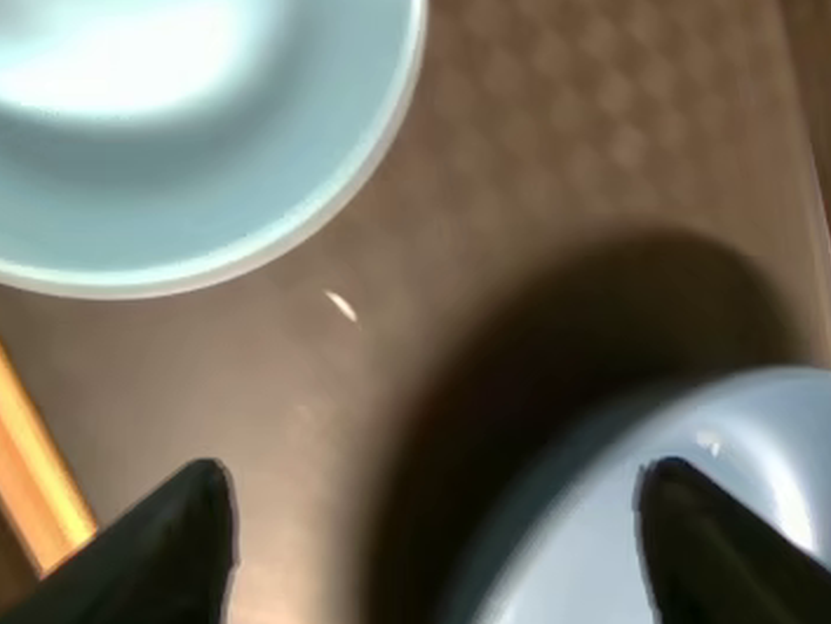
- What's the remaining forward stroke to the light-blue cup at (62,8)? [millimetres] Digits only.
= 110
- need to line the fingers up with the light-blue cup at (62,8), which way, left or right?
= left
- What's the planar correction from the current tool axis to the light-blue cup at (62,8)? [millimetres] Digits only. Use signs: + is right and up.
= [-87, 41]
